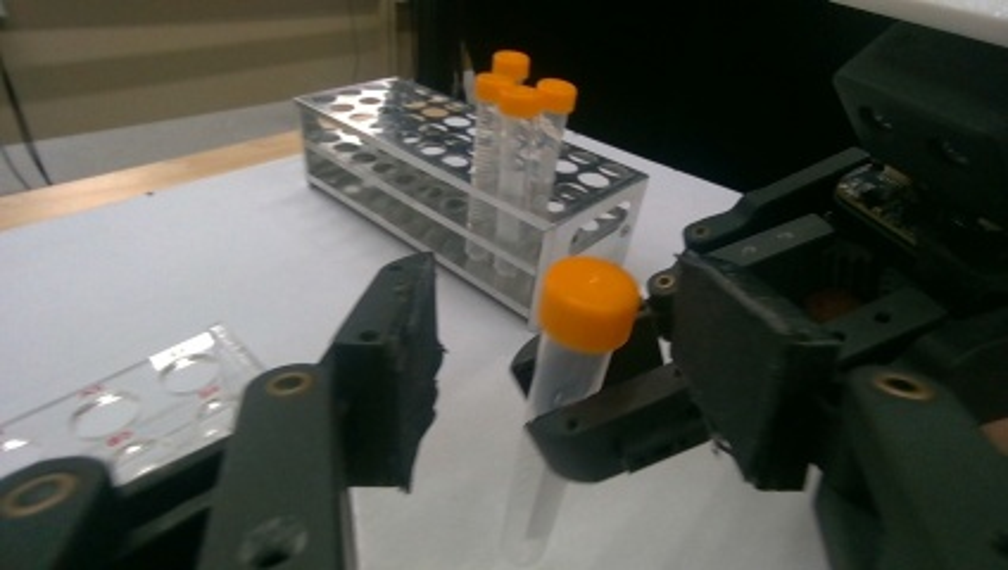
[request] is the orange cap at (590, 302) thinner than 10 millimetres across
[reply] No
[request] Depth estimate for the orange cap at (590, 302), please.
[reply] 11 centimetres
